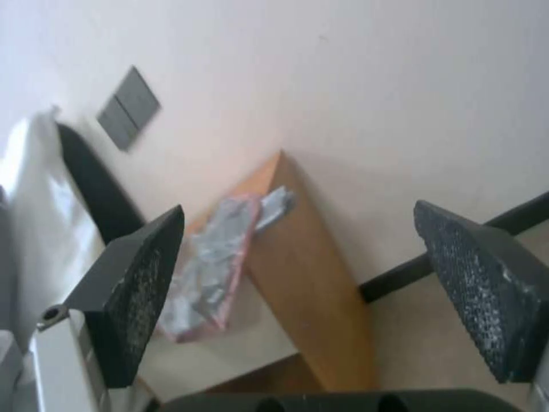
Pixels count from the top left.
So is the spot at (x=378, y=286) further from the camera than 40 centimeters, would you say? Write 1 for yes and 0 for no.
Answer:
1
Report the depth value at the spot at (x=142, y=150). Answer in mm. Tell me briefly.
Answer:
Along the camera's viewing axis, the spot at (x=142, y=150) is 752 millimeters out.
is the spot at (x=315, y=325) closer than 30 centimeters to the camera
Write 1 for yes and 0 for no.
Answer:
0
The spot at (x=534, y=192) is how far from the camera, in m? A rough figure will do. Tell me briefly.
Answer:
The spot at (x=534, y=192) appears at a camera distance of 0.64 meters.
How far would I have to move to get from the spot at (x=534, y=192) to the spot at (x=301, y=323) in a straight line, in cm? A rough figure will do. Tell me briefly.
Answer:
The real-world distance between the spot at (x=534, y=192) and the spot at (x=301, y=323) is approximately 61 centimeters.
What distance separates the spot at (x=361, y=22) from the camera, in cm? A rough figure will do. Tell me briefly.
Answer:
Measured from the camera, the spot at (x=361, y=22) is 53 centimeters away.
